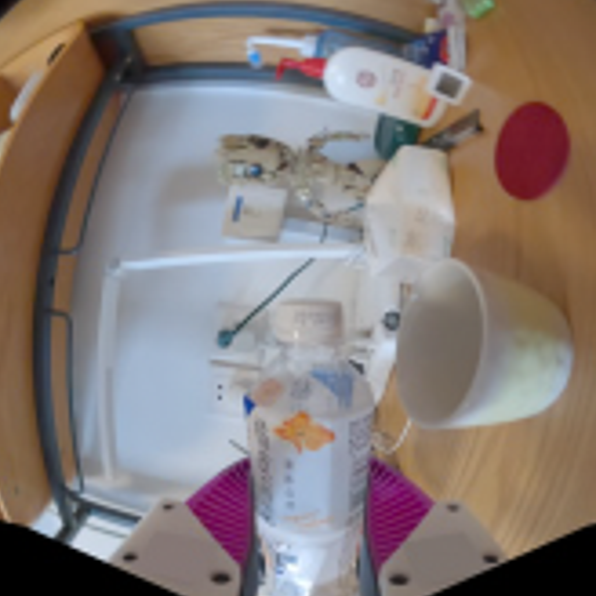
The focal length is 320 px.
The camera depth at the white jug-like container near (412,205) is 281 mm.
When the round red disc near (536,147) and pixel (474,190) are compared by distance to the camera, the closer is the round red disc near (536,147).
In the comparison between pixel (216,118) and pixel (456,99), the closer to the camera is pixel (456,99).
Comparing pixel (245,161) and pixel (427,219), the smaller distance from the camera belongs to pixel (427,219).
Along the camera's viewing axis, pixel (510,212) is 198 mm out.
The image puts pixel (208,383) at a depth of 471 mm.
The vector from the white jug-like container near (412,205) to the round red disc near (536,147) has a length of 139 mm.
